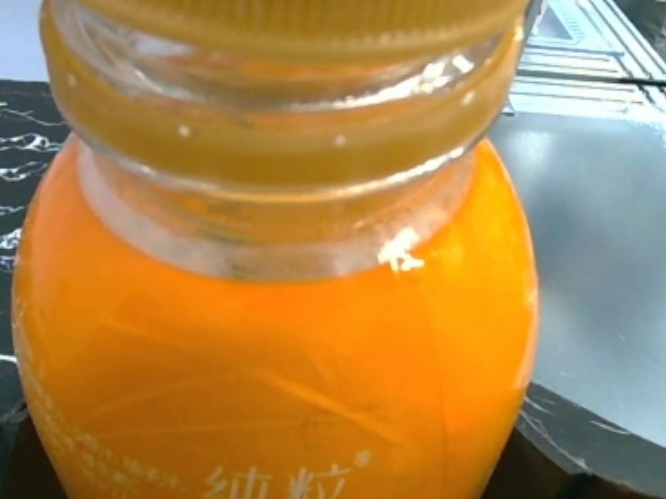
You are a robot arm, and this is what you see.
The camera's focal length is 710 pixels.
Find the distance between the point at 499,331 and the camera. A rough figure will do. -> 0.08 meters
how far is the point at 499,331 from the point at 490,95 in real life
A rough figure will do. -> 0.03 meters
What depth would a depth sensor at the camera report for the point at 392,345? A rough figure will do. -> 0.07 meters
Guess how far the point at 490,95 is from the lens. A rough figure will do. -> 0.06 meters
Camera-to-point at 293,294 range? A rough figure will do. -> 0.07 meters
